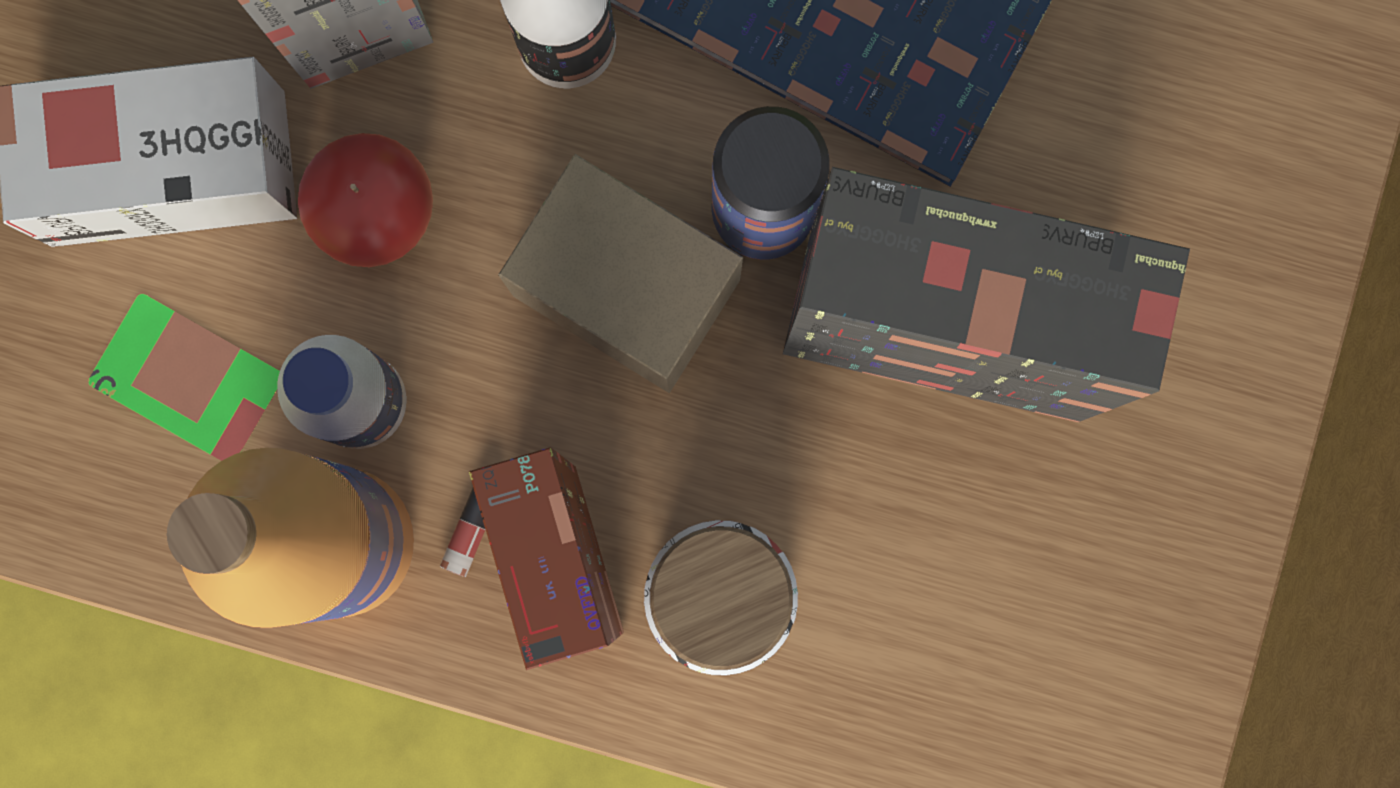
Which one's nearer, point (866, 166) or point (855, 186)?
point (855, 186)
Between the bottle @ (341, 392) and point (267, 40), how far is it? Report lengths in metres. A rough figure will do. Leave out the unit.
0.24
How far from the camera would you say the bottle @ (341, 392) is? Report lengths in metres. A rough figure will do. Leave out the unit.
1.01
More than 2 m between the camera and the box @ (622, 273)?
nope
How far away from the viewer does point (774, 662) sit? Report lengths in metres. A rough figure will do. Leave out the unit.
1.12
